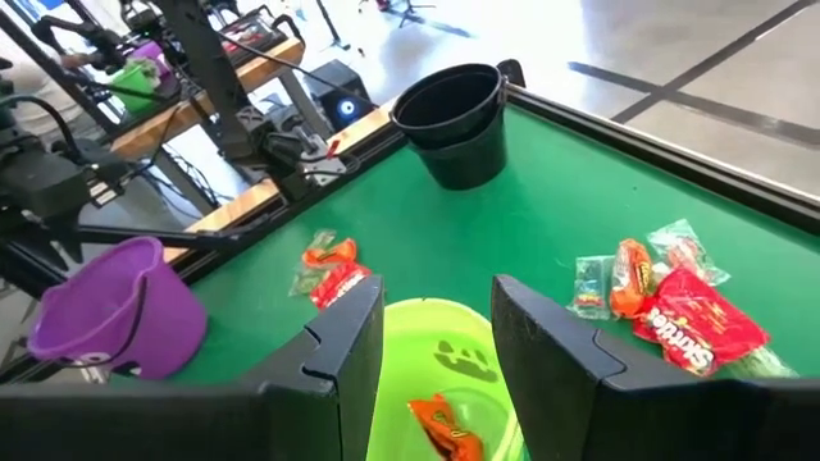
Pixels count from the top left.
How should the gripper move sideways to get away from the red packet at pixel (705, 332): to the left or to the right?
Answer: left
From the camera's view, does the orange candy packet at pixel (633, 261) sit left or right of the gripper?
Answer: right
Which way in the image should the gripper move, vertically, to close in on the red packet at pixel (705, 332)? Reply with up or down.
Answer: down
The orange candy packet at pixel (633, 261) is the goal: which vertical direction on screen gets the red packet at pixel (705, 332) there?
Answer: up
